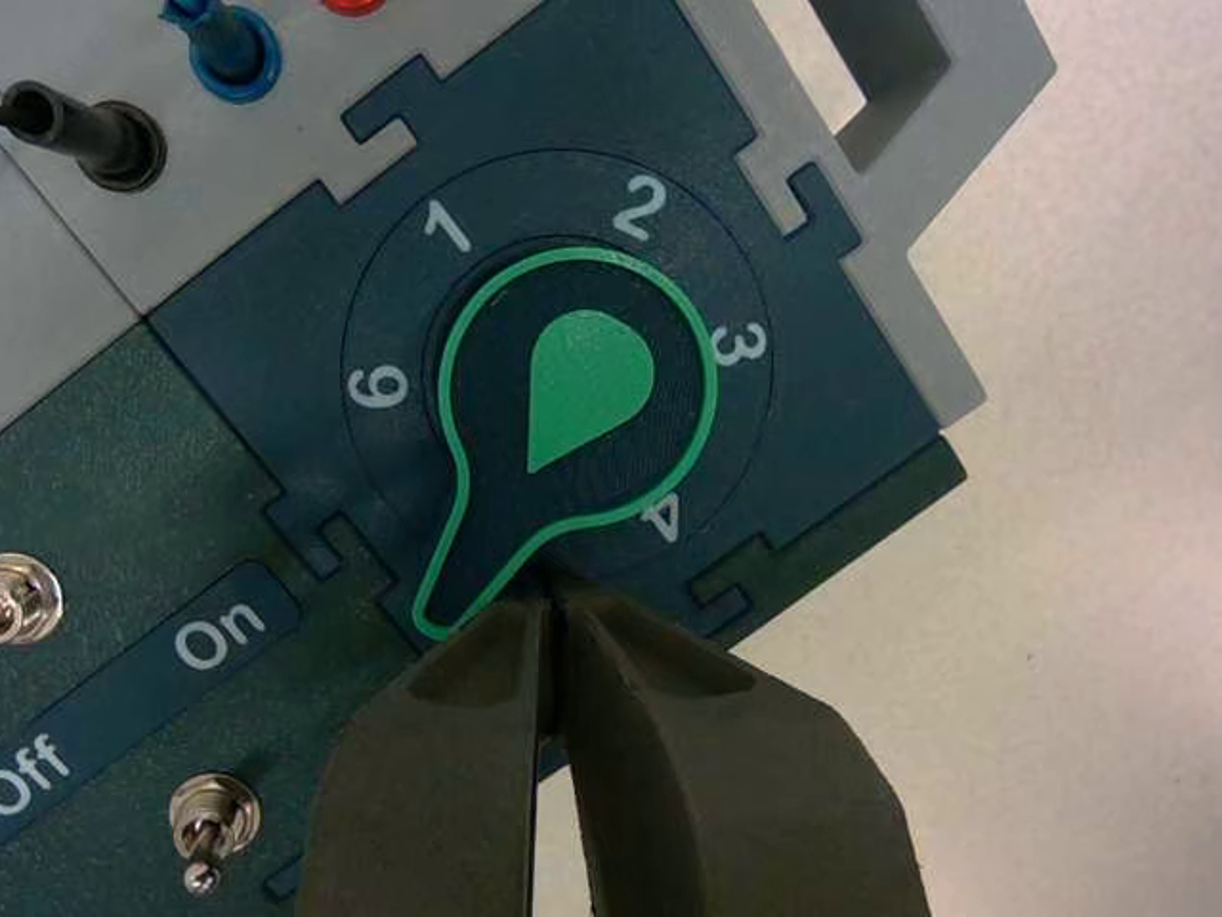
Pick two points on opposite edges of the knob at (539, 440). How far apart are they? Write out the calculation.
Real size ≈ 3.8 cm
Opposite edges: (459, 313), (594, 526)
Size in the image = √((594 - 459)² + (526 - 313)²) = 252 px
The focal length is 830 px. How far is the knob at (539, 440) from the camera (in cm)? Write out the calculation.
Distance = focal length · real size / size in the image = 830 · 3.8 / 252 = 12.5 cm
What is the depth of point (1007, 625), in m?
0.252
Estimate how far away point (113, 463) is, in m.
0.140
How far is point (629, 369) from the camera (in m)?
0.120
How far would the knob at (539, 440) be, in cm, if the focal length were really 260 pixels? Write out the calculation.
Distance = focal length · real size / size in the image = 260 · 3.8 / 252 = 3.9 cm
